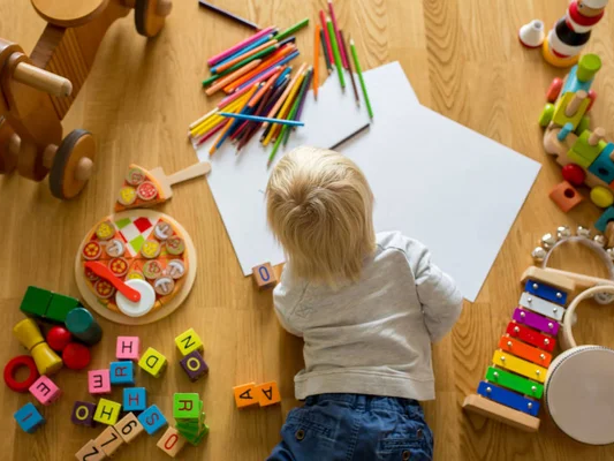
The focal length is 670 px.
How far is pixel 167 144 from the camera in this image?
129cm

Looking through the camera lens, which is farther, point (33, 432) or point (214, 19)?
point (214, 19)

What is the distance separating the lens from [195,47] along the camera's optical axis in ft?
4.46

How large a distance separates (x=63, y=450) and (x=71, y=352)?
0.16m

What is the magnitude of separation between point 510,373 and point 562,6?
31.2 inches

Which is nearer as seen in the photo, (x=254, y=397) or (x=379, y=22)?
(x=254, y=397)

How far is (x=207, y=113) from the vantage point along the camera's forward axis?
1.31 m

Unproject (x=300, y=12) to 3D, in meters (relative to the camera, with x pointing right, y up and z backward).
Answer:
(-0.01, 0.45, -1.38)

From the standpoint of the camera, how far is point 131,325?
1179 mm

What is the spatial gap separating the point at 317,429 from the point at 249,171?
0.51m

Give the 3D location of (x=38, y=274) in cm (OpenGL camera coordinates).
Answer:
(-49, -8, -121)

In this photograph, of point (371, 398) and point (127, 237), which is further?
point (127, 237)

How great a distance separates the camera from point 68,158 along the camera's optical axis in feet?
3.86

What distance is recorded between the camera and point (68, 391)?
3.74ft

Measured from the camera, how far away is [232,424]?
3.69 feet

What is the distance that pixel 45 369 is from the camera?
1121mm

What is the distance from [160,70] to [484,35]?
0.67m

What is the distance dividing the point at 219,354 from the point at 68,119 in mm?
554

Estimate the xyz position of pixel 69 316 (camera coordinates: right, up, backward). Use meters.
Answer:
(-0.39, -0.14, -1.11)

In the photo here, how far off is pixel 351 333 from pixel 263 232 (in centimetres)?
32

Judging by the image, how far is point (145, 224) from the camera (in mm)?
1230
